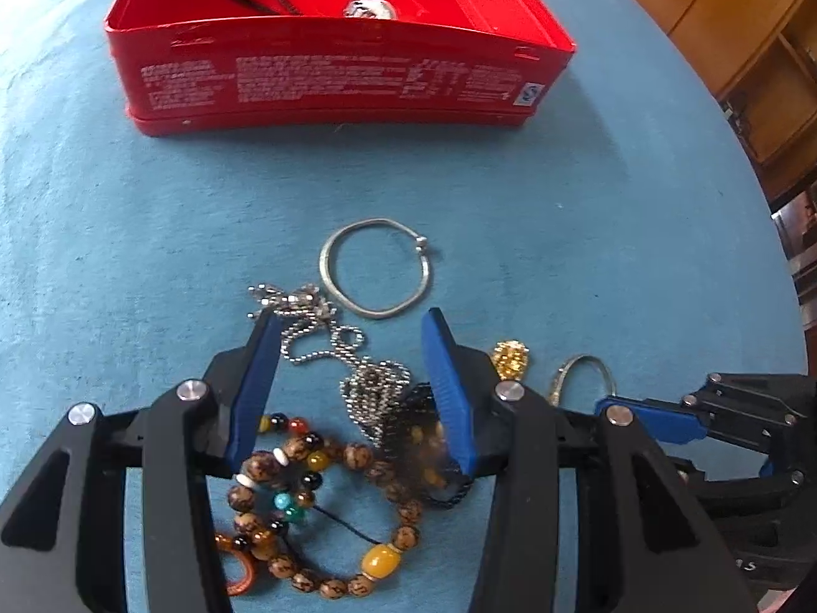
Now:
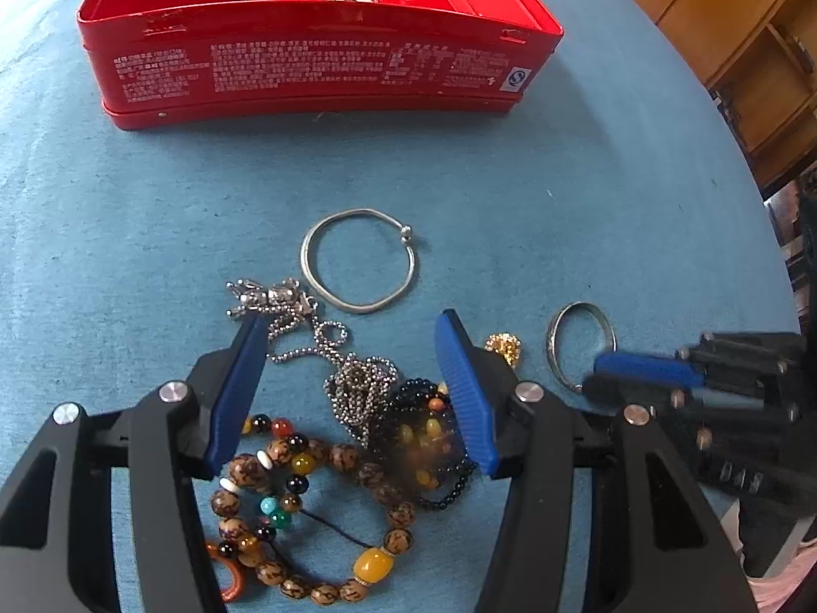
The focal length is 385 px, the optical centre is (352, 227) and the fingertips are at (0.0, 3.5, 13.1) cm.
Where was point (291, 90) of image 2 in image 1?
[313, 101]
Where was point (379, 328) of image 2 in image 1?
[393, 333]
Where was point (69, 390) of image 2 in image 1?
[90, 386]
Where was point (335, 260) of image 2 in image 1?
[352, 267]
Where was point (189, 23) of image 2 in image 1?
[216, 36]
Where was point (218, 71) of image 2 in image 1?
[242, 82]
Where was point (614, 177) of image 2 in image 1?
[621, 188]
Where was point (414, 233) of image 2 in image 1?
[428, 243]
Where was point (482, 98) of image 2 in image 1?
[496, 112]
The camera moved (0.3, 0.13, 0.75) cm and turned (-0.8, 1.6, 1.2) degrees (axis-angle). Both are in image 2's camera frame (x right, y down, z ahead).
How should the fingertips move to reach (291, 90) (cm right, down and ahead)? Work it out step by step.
In image 1: (313, 101)
Lens distortion: small
Corrected for the turn = (313, 101) rotated by (0.8, -1.6, -1.2) degrees = (299, 96)
Shift in x = 299 - 291 = 8 px, too small to triangulate
Depth: about 17.6 cm
Right of the camera: about -2.9 cm
Down from the camera: about -6.7 cm
From the fingertips = (right, down, depth) - fingertips = (-2.9, -6.7, 17.6) - (0.0, 3.5, 13.1) = (-2.9, -10.2, 4.5) cm
Is that point where the fingertips would close? no
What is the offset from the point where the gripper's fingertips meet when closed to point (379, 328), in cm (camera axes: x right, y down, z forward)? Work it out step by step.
In image 1: (393, 333)
Lens distortion: small
Corrected for the turn = (393, 333) rotated by (0.8, -1.6, -1.2) degrees = (384, 326)
Shift in x = 384 - 379 = 5 px, too small to triangulate
Depth: about 15.3 cm
Right of the camera = (x - centre x) * depth / focal length = (379 - 352) * 15.3 / 385 = 1.1 cm
Down from the camera = (y - centre y) * depth / focal length = (328 - 227) * 15.3 / 385 = 4.0 cm
From the fingertips = (right, down, depth) - fingertips = (1.1, 4.0, 15.3) - (0.0, 3.5, 13.1) = (1.1, 0.5, 2.2) cm
Is that point where the fingertips would close? no
